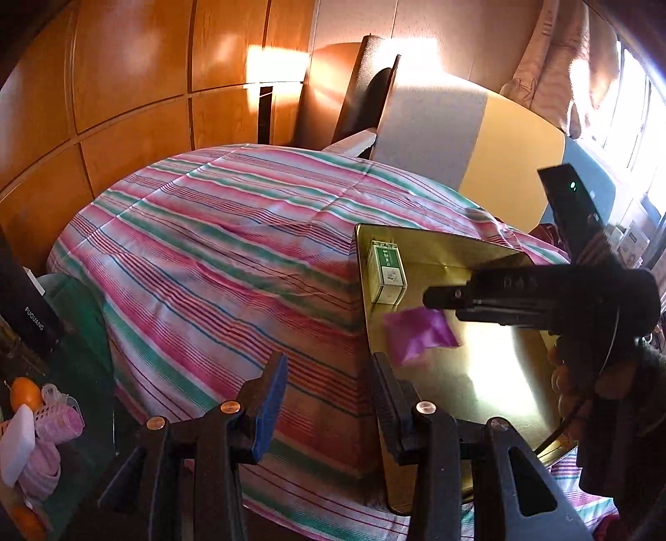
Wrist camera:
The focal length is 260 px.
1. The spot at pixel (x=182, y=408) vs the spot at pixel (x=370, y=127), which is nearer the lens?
spot at pixel (x=182, y=408)
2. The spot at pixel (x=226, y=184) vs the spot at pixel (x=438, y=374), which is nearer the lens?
spot at pixel (x=438, y=374)
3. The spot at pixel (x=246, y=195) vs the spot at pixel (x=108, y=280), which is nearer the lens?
spot at pixel (x=108, y=280)
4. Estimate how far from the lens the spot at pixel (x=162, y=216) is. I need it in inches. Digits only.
12.9
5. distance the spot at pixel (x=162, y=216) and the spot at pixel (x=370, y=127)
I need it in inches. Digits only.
35.9
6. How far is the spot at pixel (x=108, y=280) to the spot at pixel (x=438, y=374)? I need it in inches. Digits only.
15.1
